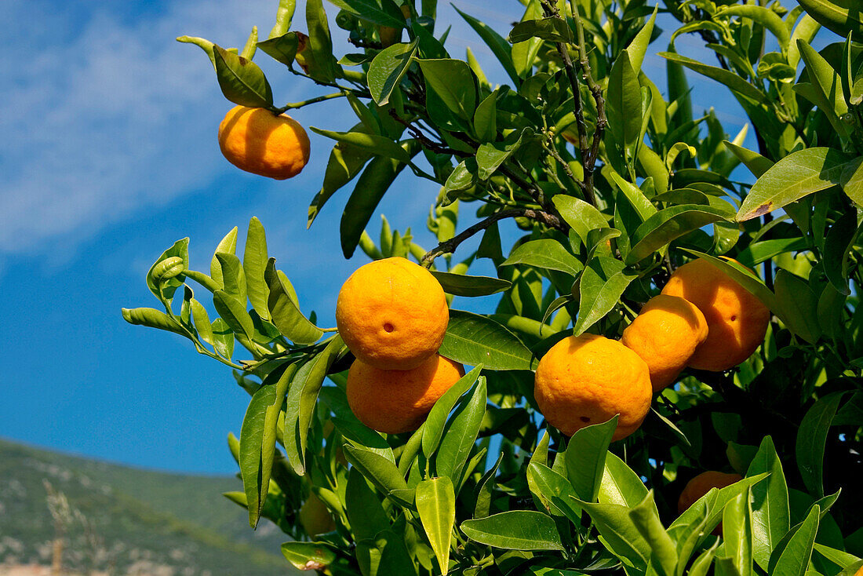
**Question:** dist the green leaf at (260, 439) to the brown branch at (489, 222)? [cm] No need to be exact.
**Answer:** 19

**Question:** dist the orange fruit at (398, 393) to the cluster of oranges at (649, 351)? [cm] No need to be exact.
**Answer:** 14

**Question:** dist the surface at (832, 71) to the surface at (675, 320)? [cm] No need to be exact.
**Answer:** 16

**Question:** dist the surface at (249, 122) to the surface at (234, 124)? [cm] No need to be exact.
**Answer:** 1

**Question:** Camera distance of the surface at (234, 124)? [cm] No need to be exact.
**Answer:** 75

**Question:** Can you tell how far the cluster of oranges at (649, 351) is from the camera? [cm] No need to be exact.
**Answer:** 64

